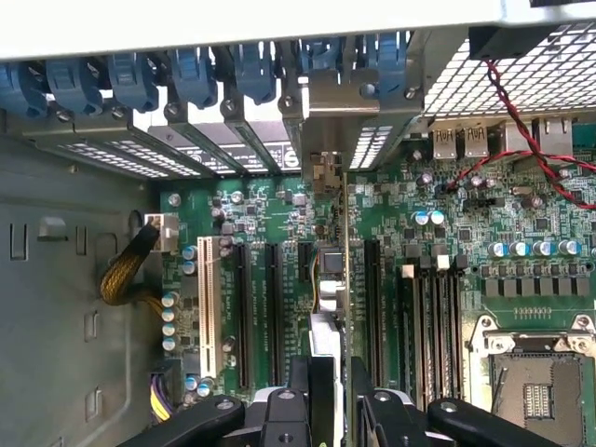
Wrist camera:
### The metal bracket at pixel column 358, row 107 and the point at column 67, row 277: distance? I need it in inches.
around 5.8 in

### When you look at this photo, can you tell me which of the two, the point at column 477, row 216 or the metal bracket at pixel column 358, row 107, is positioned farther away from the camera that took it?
the point at column 477, row 216

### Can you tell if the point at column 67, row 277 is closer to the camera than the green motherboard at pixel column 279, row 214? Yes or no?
yes

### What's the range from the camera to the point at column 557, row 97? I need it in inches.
around 6.7 in

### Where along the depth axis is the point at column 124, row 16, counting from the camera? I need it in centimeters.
around 8.6 cm

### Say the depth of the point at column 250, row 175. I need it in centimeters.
around 23.8 cm

